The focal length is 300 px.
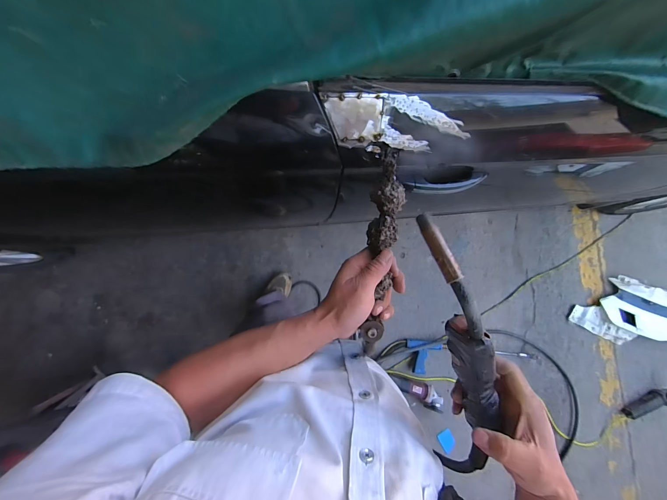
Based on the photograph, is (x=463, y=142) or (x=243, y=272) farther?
(x=243, y=272)

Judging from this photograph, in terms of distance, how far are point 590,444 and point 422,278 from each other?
43.13 inches

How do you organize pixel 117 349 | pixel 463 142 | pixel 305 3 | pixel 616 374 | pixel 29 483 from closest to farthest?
pixel 29 483
pixel 305 3
pixel 463 142
pixel 117 349
pixel 616 374

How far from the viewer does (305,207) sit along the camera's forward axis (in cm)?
127.7

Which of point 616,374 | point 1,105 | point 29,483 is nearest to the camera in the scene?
point 29,483

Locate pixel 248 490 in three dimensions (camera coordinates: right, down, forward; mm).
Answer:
(-56, 157, 195)

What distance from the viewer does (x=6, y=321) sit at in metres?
1.135

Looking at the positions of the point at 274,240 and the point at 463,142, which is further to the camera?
the point at 274,240

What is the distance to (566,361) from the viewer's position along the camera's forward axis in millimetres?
1423

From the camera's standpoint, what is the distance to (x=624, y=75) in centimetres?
46.2

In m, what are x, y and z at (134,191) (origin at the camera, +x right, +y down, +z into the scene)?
(-0.785, -0.230, 1.177)

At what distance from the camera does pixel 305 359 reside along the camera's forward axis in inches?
15.33

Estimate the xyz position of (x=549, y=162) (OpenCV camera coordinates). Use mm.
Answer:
(1051, -426, 1451)

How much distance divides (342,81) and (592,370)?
5.853 feet

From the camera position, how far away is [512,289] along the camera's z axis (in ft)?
4.829

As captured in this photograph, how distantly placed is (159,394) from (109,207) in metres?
1.145

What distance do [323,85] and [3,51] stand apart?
0.378m

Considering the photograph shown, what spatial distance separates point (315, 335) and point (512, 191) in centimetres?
150.1

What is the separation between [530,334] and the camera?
4.742ft

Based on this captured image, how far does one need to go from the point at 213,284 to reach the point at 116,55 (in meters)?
1.061

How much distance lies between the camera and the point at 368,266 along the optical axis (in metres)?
0.350

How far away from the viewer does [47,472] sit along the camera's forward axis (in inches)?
7.66
